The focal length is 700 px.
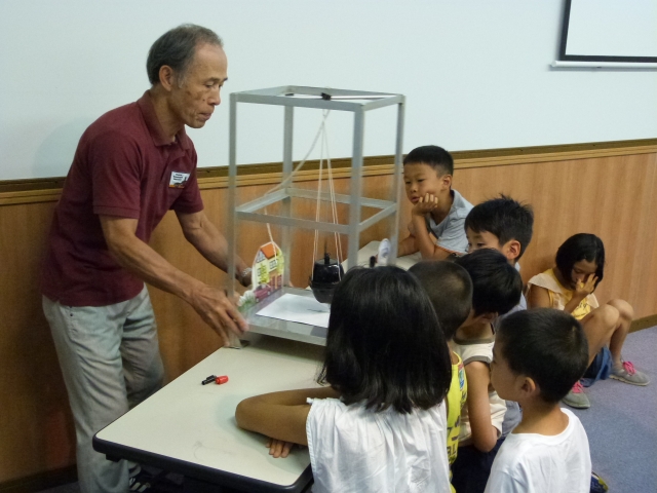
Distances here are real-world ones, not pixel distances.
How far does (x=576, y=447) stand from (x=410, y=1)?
75.3 inches

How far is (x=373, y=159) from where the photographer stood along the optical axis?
9.21ft

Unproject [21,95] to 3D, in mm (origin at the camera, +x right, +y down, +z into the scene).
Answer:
(-885, -436, 2004)

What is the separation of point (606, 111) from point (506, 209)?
1.44m

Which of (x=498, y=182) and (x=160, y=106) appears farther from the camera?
(x=498, y=182)

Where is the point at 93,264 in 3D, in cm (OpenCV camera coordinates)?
(-63, 5, 186)

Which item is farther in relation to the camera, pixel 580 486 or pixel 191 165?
pixel 191 165

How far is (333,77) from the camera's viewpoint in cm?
261

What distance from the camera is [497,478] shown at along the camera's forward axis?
1.30 meters

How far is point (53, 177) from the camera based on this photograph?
6.90 feet

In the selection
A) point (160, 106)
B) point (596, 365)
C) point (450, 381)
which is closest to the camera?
point (450, 381)

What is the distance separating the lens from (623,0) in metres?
3.23

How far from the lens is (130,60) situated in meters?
2.17

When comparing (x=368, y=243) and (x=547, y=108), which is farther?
(x=547, y=108)

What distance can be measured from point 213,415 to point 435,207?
4.73 ft

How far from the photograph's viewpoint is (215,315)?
5.50 ft

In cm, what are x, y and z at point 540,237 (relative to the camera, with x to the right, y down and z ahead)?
(102, -4, 334)

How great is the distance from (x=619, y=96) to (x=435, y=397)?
102 inches

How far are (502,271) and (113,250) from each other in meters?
0.96

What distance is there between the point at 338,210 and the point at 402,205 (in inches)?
35.8

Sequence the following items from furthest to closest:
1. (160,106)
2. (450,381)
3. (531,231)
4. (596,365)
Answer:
(596,365)
(531,231)
(160,106)
(450,381)

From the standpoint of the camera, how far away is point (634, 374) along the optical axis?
320 cm

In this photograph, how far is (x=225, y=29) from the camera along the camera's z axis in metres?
2.32
